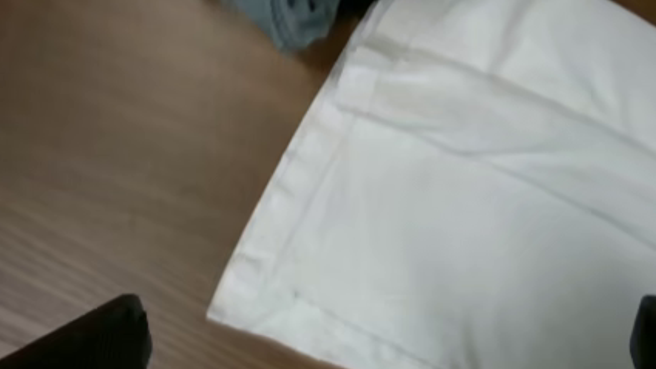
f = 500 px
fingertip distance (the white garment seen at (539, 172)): 27.6 cm
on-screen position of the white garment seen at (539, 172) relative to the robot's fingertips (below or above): above
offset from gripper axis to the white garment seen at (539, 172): right: 10.2 cm, down: 10.0 cm
